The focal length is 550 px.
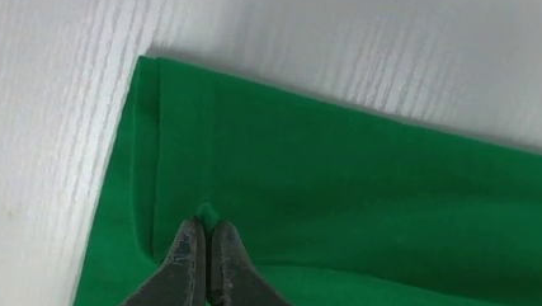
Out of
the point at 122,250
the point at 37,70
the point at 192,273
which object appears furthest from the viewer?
the point at 122,250

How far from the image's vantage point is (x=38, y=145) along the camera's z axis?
0.22m

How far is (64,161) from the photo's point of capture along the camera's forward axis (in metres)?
0.22

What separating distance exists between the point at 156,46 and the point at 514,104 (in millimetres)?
147

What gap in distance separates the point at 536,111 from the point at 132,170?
0.17 metres

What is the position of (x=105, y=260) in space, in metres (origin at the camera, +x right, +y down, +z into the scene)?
(-0.073, 0.047, 0.233)

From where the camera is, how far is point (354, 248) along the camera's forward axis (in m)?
0.23

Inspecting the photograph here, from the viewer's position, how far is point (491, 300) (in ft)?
0.81

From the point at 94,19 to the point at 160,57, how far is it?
0.096 ft

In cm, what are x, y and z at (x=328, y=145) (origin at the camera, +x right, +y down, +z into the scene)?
(2.2, -0.3, 22.4)

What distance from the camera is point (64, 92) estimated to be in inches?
8.46

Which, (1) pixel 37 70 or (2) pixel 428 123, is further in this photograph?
(2) pixel 428 123

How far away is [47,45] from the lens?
0.687 feet

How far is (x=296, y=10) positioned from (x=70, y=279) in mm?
152

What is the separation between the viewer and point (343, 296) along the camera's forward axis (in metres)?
0.24

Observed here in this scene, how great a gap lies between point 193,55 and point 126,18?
1.16 inches

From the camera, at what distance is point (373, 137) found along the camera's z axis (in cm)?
22.6

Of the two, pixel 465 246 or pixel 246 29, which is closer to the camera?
pixel 246 29

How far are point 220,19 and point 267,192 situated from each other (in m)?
0.07

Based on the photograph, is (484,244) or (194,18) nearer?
(194,18)

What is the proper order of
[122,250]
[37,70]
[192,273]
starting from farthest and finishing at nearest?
[122,250] → [37,70] → [192,273]

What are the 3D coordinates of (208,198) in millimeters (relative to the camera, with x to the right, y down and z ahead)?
(-26, 19, 222)

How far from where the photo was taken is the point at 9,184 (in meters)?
0.22
